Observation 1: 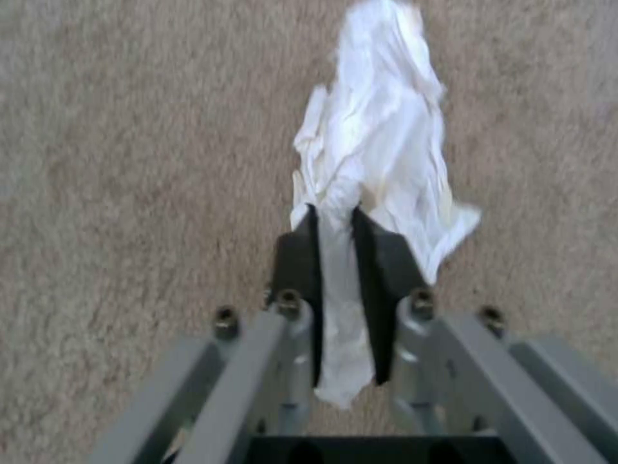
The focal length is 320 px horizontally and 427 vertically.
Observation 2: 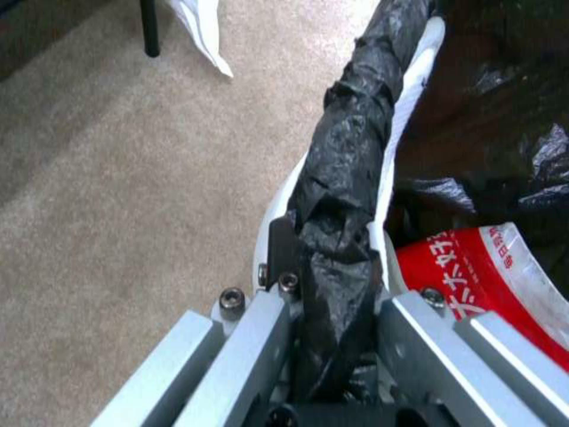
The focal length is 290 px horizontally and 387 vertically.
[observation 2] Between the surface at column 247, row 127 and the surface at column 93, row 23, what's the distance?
They're about 31.0 centimeters apart.
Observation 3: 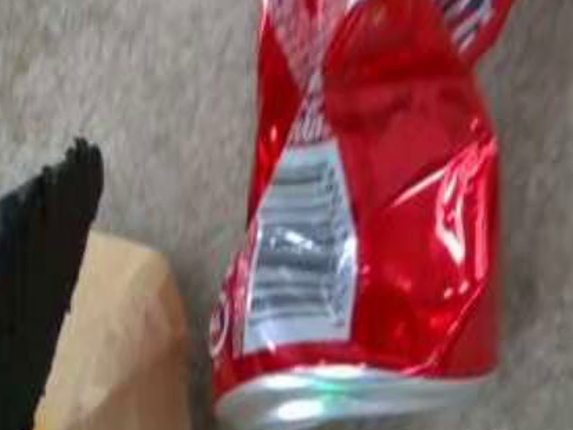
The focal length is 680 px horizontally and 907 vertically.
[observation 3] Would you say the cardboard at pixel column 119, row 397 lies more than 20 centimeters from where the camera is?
No
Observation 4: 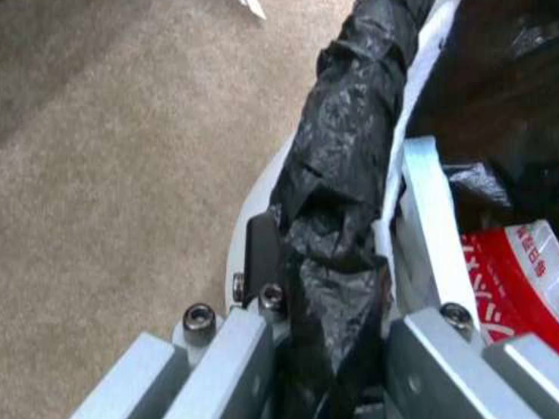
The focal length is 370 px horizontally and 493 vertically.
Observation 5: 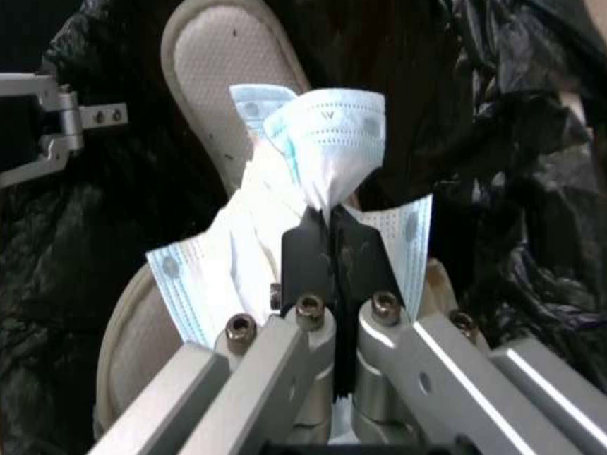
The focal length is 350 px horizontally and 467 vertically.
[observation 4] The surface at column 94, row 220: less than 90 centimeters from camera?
Yes
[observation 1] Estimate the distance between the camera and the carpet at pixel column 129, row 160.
About 14.6 centimeters.
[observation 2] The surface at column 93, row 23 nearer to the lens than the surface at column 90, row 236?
No
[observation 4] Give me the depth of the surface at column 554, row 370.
7.7 centimeters.
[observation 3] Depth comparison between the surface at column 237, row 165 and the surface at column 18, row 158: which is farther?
The surface at column 18, row 158, by depth.
